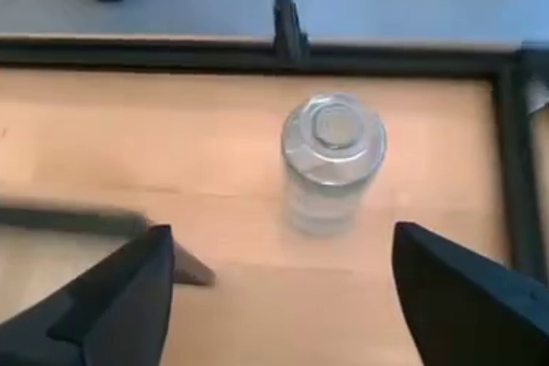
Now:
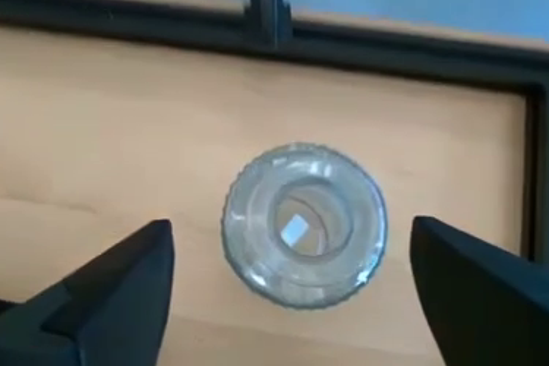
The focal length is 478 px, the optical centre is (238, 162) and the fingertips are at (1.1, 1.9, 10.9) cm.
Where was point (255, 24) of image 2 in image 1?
[282, 51]
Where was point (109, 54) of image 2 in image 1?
[174, 82]
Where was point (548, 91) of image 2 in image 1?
[502, 74]
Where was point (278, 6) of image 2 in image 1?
[298, 36]
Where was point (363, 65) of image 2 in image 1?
[365, 71]
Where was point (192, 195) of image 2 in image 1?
[251, 175]
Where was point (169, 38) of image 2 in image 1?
[218, 67]
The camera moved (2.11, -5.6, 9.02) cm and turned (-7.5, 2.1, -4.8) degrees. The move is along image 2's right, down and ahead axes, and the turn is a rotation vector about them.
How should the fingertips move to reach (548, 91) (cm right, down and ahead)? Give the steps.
Match in image 1: (502, 74)
Lens distortion: small
With the camera's turn undone = (502, 74) rotated by (7.5, -2.1, 4.8) degrees = (496, 32)
Disparity in y = 32 - 91 = -59 px
Pixels from centre = 32 - 162 = -130 px
Depth = (focal length × move down - pixels from centre × move ahead) / disparity = (478 × (-5.6) - (-130) × 9.02) / (-59) = (-2676.8 - (-1172.6)) / (-59) = -1504.2 / (-59) = 25.5 cm
Right of the camera ≈ 16.7 cm
Down from the camera ≈ -3.9 cm
From the fingertips = (right, down, depth) - fingertips = (16.7, -3.9, 25.5) - (1.1, 1.9, 10.9) = (15.6, -5.8, 14.6) cm
Between the fingers? no
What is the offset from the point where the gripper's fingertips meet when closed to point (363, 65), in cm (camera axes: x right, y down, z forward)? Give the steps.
Match in image 1: (365, 71)
Lens distortion: small
With the camera's turn undone = (365, 71) rotated by (7.5, -2.1, 4.8) degrees = (360, 16)
Disparity in y = 16 - 65 = -49 px
Pixels from centre = 16 - 162 = -146 px
Depth = (focal length × move down - pixels from centre × move ahead) / disparity = (478 × (-5.6) - (-146) × 9.02) / (-49) = (-2676.8 - (-1316.92)) / (-49) = -1359.88 / (-49) = 27.8 cm
Right of the camera = (x - centre x) × depth / focal length = (363 - 238) × 27.8 / 478 = 7.3 cm
Down from the camera = (y - centre y) × depth / focal length = (65 - 162) × 27.8 / 478 = -5.6 cm
From the fingertips = (right, down, depth) - fingertips = (7.3, -5.6, 27.8) - (1.1, 1.9, 10.9) = (6.2, -7.5, 16.9) cm
Between the fingers? no
